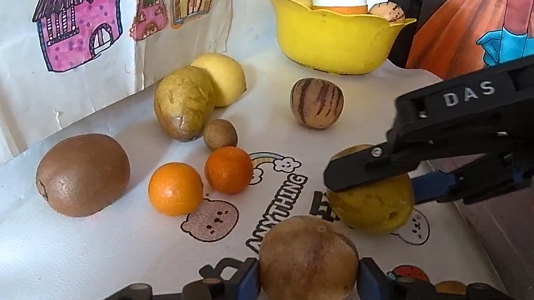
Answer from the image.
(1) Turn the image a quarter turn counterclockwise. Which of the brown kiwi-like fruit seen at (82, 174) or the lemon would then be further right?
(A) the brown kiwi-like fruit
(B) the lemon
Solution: A
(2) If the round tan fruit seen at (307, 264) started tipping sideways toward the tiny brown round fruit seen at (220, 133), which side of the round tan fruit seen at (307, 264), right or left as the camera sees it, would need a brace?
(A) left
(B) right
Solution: A
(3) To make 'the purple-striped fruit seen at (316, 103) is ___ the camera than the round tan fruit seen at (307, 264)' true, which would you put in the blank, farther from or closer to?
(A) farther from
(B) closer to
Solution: A
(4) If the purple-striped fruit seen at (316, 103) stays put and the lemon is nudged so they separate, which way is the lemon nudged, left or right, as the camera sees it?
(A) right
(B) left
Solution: B
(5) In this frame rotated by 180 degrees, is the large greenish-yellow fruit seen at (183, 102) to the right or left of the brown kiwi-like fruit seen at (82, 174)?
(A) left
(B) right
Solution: A
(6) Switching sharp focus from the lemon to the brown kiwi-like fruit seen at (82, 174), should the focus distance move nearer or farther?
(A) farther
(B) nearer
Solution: B
